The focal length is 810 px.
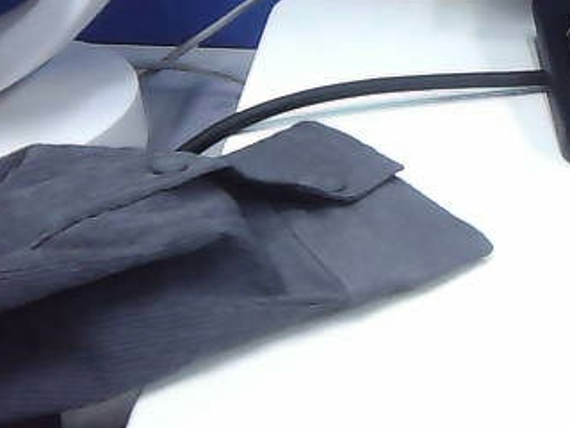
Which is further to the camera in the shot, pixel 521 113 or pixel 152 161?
pixel 521 113

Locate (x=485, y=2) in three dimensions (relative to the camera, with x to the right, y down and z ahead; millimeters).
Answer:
(126, -133, 491)

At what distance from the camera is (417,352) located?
248 millimetres

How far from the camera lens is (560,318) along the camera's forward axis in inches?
10.09

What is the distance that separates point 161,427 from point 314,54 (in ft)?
0.831

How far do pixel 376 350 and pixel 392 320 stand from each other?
0.046 ft

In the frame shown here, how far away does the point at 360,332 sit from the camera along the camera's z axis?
0.841 feet

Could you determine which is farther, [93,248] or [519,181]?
[519,181]

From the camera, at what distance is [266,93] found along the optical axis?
398 millimetres

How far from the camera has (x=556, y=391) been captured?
232mm

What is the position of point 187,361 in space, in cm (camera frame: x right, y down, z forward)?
(-2.7, 4.1, 23.4)

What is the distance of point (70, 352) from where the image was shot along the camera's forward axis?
22.6 cm

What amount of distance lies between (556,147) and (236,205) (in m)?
0.158

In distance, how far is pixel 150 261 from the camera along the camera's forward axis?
22.6 centimetres

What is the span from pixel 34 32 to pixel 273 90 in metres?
0.112

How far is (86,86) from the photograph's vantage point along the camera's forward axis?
0.401 metres
